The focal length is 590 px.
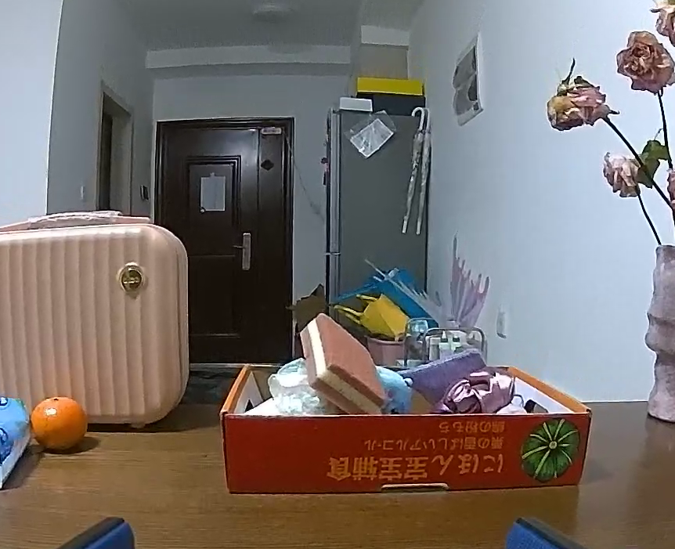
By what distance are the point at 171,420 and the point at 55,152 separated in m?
2.552

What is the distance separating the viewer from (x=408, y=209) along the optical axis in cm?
329.3

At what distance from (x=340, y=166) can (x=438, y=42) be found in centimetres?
89.6

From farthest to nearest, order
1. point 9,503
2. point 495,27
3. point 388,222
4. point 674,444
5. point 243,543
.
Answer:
point 388,222
point 495,27
point 674,444
point 9,503
point 243,543

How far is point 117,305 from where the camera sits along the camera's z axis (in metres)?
0.624

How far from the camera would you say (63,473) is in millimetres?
494

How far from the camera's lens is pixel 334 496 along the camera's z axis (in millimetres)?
467

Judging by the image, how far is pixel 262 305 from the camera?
16.432 feet

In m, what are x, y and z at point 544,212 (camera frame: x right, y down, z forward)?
(0.640, -0.208, 1.748)

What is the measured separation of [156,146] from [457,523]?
4.947m

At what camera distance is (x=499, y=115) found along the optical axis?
6.975 ft

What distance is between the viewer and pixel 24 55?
2.615m

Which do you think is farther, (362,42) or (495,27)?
(362,42)

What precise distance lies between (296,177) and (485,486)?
466.0 cm

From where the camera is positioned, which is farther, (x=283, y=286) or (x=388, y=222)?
(x=283, y=286)

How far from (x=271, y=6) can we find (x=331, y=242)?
1883mm

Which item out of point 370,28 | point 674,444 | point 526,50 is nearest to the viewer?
point 674,444

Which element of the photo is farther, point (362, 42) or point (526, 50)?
point (362, 42)

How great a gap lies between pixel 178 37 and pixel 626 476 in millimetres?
4638

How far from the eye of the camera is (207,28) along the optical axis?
4197 mm

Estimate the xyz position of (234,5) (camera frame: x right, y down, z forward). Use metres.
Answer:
(-0.699, -1.928, 3.809)

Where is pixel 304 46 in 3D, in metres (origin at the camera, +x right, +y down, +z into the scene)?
(-0.263, -1.925, 4.661)

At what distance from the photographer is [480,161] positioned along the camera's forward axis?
2374 millimetres
